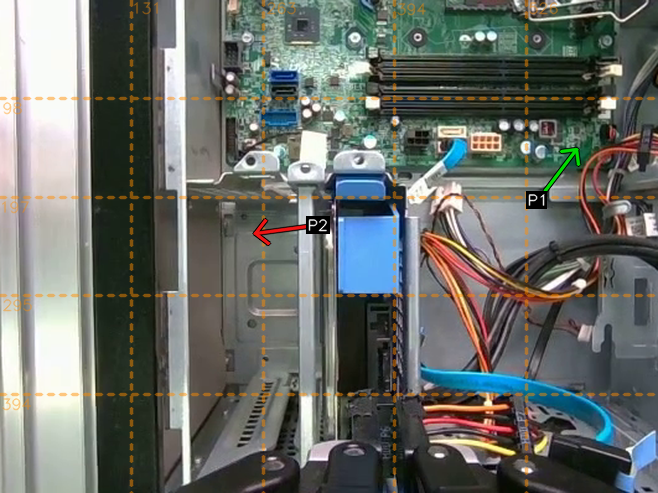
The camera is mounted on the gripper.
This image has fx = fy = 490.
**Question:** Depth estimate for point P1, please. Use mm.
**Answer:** 307

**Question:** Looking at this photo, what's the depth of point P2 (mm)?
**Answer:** 328

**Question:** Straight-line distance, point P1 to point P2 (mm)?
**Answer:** 216

